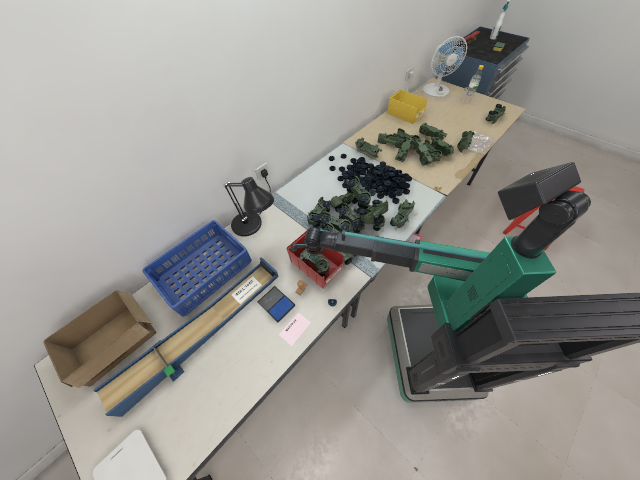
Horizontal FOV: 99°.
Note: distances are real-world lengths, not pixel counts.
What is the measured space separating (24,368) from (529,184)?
6.263ft

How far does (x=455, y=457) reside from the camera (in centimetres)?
154.4

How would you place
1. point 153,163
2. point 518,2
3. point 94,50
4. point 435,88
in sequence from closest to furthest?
1. point 94,50
2. point 153,163
3. point 435,88
4. point 518,2

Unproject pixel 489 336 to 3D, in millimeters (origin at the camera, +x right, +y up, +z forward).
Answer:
(491, -279, 791)

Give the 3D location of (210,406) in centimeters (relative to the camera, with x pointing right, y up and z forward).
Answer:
(-41.5, -63.1, 103.5)

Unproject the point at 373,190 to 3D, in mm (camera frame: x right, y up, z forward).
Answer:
(319, 296, 1630)

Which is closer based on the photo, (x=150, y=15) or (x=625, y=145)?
(x=150, y=15)

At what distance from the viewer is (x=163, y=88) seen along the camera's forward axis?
970mm

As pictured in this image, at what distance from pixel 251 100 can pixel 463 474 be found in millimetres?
2238

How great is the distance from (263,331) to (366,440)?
40.22 inches

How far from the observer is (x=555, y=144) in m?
3.07

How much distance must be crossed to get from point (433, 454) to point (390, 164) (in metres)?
1.74

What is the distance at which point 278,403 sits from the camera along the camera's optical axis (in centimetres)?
172.5

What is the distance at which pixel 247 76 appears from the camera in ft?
3.86

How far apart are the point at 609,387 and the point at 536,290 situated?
2.222 feet

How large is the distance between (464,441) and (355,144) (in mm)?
1958

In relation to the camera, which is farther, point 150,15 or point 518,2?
point 518,2

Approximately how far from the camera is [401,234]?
1460 millimetres

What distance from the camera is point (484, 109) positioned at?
210.6 centimetres

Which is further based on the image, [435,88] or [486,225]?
[486,225]

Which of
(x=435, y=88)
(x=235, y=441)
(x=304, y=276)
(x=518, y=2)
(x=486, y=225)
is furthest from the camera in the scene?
(x=518, y=2)

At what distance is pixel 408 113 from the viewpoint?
199.4 cm

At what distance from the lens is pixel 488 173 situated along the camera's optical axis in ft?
9.32
